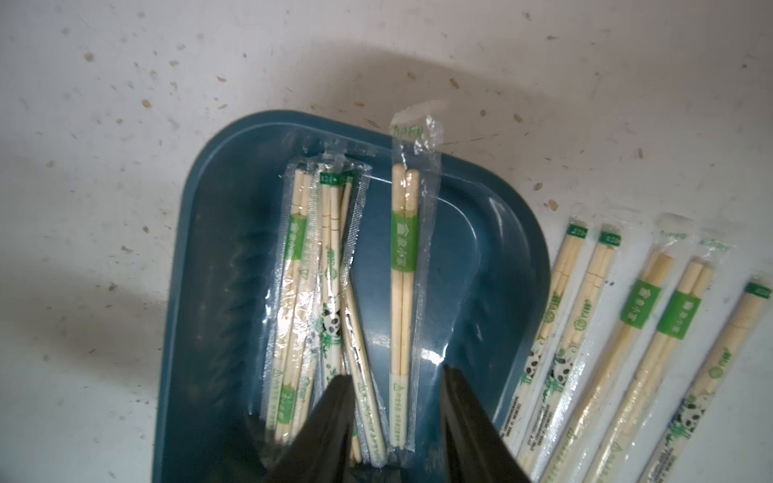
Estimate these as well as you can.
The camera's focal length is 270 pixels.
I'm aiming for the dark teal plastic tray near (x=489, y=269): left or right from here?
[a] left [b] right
b
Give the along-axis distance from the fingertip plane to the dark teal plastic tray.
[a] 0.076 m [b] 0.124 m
a
